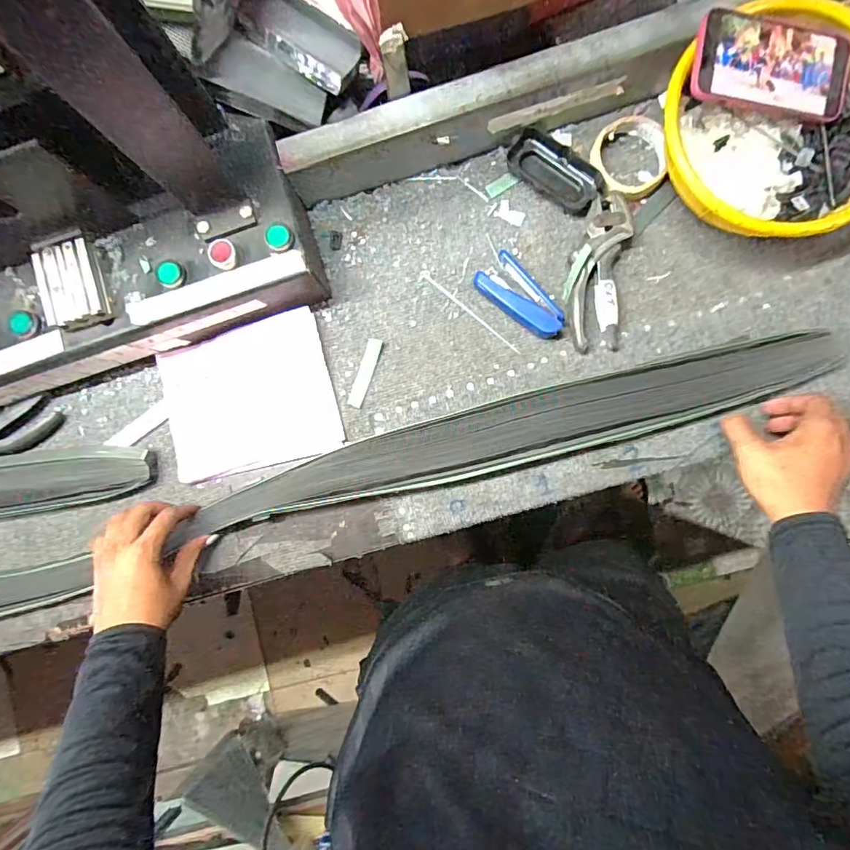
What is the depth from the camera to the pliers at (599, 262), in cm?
55.1
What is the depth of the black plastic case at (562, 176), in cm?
57.0
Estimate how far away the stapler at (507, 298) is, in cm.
55.9
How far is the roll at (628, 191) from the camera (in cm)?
55.5
